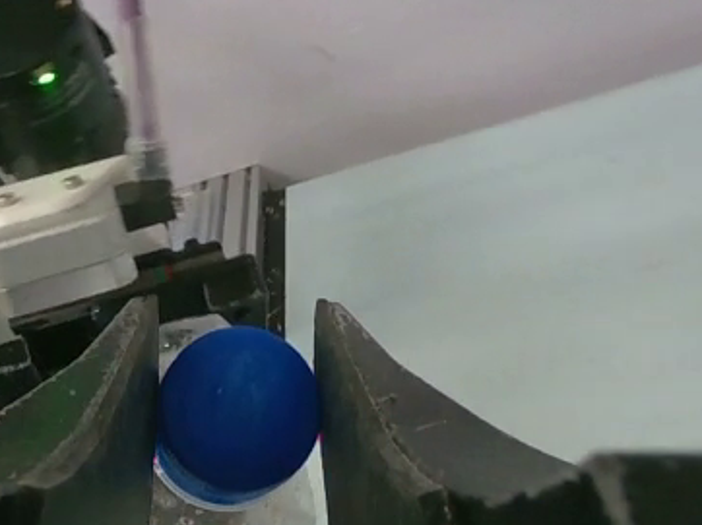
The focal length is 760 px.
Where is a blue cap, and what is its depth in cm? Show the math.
Pixel: (241, 400)
Opposite edges: (238, 326), (238, 500)
Size in the image = 500 - 326 = 174 px
Real size: about 3.0 cm
Distance = focal length * real size / size in the image = 760 * 3.0 / 174 = 13.1 cm
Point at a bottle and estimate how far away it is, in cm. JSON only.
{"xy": [214, 467], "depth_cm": 12.5}
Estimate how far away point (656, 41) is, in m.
0.807
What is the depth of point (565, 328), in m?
0.596
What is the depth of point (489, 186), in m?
0.751
